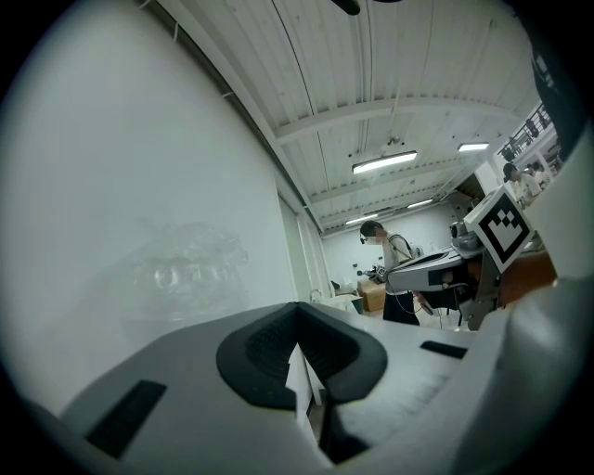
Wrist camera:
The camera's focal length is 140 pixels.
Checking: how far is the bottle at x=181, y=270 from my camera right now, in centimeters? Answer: 17.2 cm
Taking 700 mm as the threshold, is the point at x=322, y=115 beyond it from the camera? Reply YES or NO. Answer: YES
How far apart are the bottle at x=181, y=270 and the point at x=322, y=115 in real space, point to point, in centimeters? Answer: 184.2 cm
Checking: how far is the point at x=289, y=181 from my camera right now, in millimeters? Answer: 2290 mm
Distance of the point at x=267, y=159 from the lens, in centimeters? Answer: 162.4 cm
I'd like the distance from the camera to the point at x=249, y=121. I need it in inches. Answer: 49.1 in
